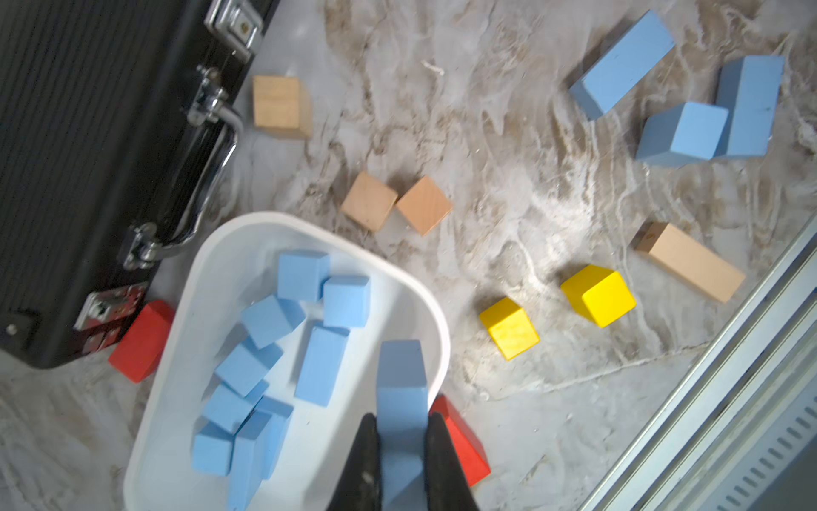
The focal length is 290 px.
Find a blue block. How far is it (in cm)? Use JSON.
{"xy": [642, 47], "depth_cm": 19.5}
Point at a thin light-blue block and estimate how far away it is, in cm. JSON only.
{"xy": [682, 132], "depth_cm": 18.8}
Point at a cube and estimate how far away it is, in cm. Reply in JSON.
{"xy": [597, 291], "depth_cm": 20.3}
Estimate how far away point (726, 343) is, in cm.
24.1
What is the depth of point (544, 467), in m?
0.259
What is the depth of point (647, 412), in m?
0.251
